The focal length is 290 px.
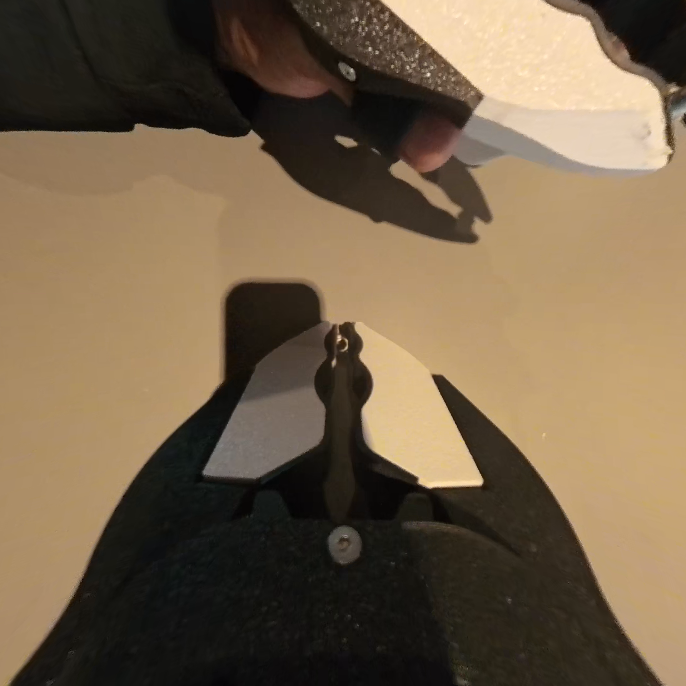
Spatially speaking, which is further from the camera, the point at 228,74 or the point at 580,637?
the point at 228,74

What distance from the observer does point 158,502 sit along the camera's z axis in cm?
5.8

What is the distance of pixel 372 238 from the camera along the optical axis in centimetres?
15.9

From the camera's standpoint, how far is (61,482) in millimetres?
125

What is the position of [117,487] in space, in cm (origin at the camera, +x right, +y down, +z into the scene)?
(-9.9, 6.4, 12.7)

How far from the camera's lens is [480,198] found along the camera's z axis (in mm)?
169

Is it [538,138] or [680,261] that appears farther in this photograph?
[680,261]

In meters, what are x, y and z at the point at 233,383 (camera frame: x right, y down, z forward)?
(-0.033, 0.012, 0.087)

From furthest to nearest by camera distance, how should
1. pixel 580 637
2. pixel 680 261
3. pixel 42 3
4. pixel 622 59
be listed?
pixel 680 261, pixel 42 3, pixel 622 59, pixel 580 637

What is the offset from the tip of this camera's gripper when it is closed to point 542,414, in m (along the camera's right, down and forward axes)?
(0.104, 0.048, 0.006)

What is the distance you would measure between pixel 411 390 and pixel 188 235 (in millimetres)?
139

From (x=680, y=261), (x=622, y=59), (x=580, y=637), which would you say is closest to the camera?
(x=580, y=637)

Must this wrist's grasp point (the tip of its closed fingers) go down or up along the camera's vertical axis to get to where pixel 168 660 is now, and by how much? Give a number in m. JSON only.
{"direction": "down", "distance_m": 0.052}

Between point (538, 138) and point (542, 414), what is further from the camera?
point (542, 414)

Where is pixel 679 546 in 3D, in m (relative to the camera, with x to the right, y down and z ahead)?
(0.166, 0.100, 0.142)

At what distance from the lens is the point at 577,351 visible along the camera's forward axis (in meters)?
0.157

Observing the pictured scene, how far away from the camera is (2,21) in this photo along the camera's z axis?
0.389 ft

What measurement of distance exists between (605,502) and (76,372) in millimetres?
263

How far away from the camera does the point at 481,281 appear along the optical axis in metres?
0.160

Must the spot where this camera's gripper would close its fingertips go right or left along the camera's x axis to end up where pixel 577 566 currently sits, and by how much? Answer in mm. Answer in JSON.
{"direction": "right", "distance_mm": 41}

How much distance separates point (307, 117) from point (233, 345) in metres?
0.141

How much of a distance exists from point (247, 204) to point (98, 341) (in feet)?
0.330

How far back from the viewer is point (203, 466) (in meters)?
0.064

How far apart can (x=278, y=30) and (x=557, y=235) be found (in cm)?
16.9

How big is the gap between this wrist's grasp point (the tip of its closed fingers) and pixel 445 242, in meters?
0.077

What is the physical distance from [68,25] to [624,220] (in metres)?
0.297

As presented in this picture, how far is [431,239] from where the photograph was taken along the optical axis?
0.531 feet
